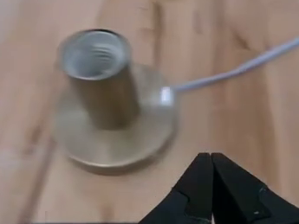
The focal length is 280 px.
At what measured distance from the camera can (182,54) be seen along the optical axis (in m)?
0.270

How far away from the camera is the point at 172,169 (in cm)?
21.1

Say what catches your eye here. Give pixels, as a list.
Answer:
- thin white cord (287, 48)

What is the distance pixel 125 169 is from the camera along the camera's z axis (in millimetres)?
213

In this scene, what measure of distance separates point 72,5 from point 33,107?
0.428 ft

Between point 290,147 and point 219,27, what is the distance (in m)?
0.144

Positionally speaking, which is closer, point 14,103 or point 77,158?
point 77,158

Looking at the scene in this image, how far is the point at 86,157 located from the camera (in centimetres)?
21.3

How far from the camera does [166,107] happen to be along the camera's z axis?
9.44 inches

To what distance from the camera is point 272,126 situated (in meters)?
0.221

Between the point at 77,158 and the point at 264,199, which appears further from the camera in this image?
the point at 77,158

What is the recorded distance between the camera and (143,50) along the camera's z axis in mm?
276

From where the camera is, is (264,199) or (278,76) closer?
(264,199)

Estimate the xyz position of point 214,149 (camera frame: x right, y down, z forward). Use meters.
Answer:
(0.052, 0.029, 0.216)

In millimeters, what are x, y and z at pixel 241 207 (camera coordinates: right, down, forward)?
(22, 22, 63)

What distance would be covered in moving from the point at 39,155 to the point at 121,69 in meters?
0.103

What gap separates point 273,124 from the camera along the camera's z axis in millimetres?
222

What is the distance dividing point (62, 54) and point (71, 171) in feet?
0.294
